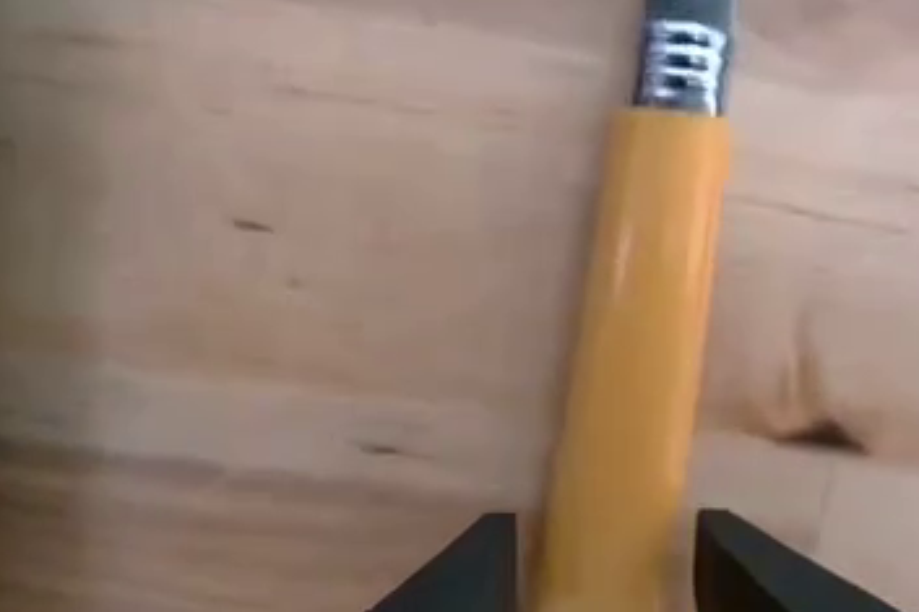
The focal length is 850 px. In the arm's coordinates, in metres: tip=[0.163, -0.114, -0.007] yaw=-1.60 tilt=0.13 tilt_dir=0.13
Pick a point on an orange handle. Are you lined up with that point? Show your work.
Orange handle: at (631, 376)
Going straight down, the gripper lands at: (617, 534)
Error right in the picture ~ 0.001 m
Error up in the picture ~ 0.022 m
Picture right, in the arm's axes = (cos(yaw), sin(yaw)) = (cos(-1.60), sin(-1.60)) = (-0.029, -1.000)
Picture up, in the arm's axes = (-sin(yaw), cos(yaw)) = (1.000, -0.029)
Move = error right * picture right + error up * picture up = 0.001 * (-0.029, -1.000) + 0.022 * (1.000, -0.029) = (0.022, -0.002) m
Goal = tip + move = (0.163, -0.114) + (0.022, -0.002) = (0.185, -0.116) m
Length of the move = sqrt(0.022**2 + (-0.002)**2) = 0.022 m
Lined up (within 0.02 m)? 0.022 >= 0.02, so no
